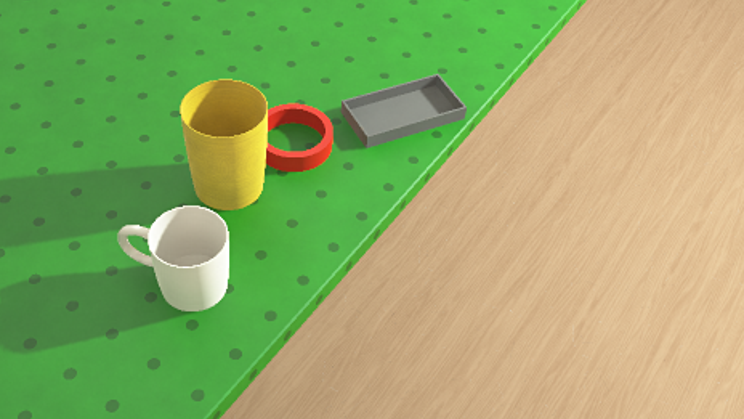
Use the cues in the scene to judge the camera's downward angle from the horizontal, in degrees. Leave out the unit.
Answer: 48
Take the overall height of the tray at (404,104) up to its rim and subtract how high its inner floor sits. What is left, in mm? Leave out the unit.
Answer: 16
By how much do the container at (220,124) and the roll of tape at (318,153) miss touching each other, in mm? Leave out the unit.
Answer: 13
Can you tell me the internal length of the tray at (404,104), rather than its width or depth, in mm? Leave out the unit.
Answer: 134
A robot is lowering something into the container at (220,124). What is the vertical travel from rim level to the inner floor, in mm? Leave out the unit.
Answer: 115
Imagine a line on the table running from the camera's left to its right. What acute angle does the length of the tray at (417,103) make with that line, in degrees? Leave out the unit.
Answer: 27
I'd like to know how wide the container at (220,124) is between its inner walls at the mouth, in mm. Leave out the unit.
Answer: 90
